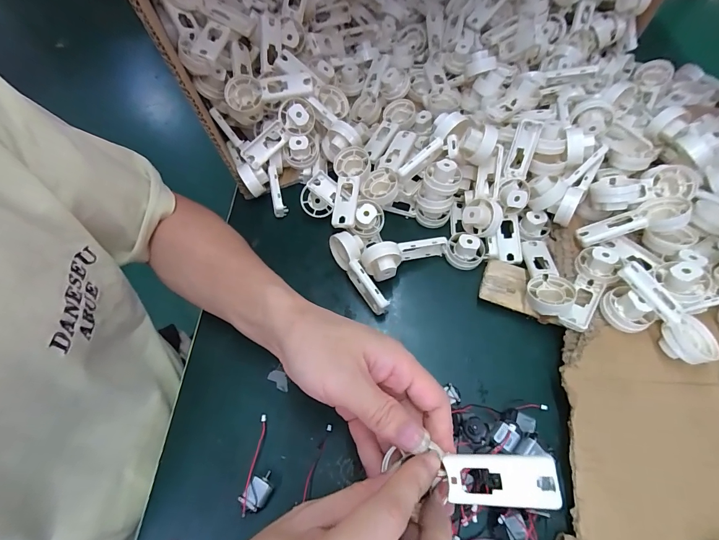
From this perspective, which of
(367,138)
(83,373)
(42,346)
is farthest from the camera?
(367,138)

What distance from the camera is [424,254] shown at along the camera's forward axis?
1.258 ft

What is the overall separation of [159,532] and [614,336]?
408 mm

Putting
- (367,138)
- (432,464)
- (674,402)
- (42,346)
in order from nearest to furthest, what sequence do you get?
(432,464) → (42,346) → (674,402) → (367,138)

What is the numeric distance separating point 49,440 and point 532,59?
0.642 m

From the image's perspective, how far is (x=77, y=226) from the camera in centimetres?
25.0

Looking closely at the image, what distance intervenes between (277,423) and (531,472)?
206mm

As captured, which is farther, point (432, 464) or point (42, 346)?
point (42, 346)

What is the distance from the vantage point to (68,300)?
9.39 inches

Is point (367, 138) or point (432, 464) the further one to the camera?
point (367, 138)

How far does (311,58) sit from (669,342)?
0.458 meters

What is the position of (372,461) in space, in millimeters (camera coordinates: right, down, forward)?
(8, 122, 227)

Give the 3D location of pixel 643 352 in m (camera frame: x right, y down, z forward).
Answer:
(0.245, 0.071, 0.306)

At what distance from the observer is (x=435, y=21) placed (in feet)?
1.693

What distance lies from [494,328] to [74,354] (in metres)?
0.342

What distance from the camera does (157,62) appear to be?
7.378 ft

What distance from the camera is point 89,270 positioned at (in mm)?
266

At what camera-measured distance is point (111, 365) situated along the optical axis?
0.281 m

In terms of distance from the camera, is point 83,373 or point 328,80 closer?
point 83,373

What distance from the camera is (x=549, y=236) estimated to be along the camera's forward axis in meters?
0.379

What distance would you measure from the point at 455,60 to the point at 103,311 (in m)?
0.487

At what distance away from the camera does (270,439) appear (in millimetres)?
303

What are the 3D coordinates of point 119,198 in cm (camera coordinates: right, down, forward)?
(-19.3, -5.7, 28.5)
